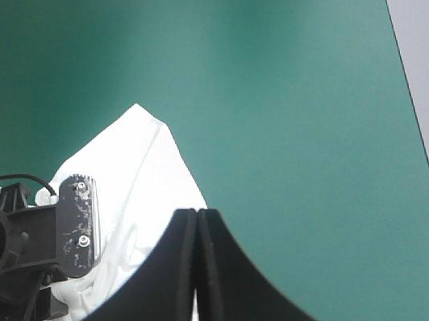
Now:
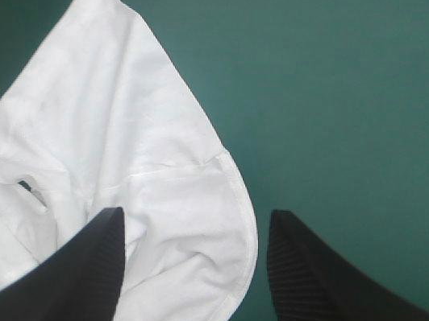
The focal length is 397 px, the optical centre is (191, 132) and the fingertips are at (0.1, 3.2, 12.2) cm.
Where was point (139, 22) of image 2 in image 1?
[164, 128]
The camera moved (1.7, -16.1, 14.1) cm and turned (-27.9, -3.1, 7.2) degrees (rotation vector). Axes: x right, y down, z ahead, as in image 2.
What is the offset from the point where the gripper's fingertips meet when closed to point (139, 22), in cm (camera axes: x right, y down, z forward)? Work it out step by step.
In image 1: (164, 128)
Lens distortion: small
Without the rotation = (164, 128) rotated by (27.9, 3.1, -7.2) degrees = (170, -80)
Parallax in y = -80 − 22 = -102 px
Pixels from centre = -80 − 132 = -212 px
Depth = (focal length × move down − pixels from centre × move ahead) ÷ parallax = (397 × (-16.1) − (-212) × 14.1) ÷ (-102) = (-6391.7 − (-2989.2)) ÷ (-102) = -3402.5 ÷ (-102) = 33.4 cm
Right of the camera = (x − centre x) × depth ÷ focal length = (139 − 191) × 33.4 ÷ 397 = -4.4 cm
Down from the camera = (y − centre y) × depth ÷ focal length = (22 − 132) × 33.4 ÷ 397 = -9.3 cm
Offset = (right, down, depth) − fingertips = (-4.4, -9.3, 33.4) − (0.1, 3.2, 12.2) = (-4.5, -12.5, 21.2) cm
Is that point where the fingertips would close? no
